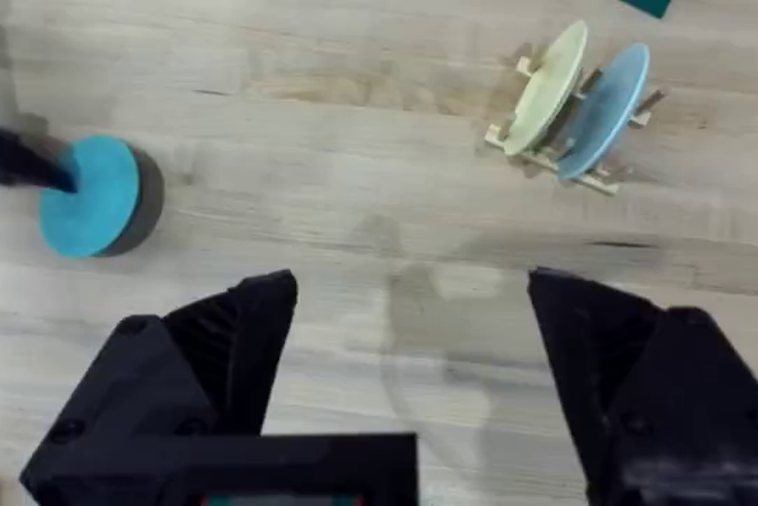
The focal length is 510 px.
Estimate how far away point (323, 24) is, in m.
0.49
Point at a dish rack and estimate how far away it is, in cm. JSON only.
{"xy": [597, 183], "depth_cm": 46.1}
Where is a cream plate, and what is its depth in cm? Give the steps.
Pixel: (548, 85)
Endpoints: (505, 152), (587, 29)
Size in pixels = √((587 - 505)² + (152 - 29)²) = 148 px
Physical size ≈ 11.2 cm
Distance from the camera = focal length · physical size / size in pixels = 510 · 11.2 / 148 = 38.6 cm
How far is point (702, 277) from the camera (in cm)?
46.4
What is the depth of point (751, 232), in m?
0.46
